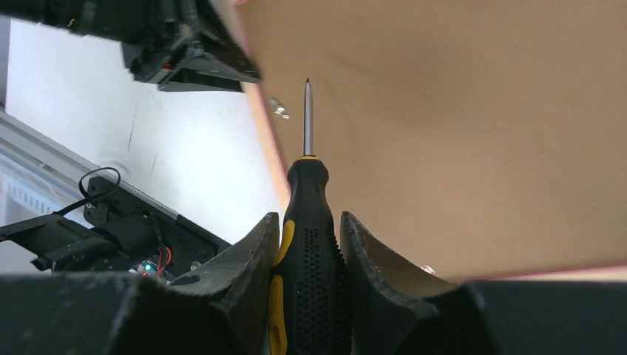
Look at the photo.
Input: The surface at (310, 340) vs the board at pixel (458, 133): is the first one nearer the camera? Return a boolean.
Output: true
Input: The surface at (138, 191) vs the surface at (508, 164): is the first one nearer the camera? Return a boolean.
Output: false
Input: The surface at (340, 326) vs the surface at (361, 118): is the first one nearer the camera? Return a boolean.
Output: true
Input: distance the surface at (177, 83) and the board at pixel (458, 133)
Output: 0.248 metres
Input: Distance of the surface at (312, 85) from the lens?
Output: 0.300 metres
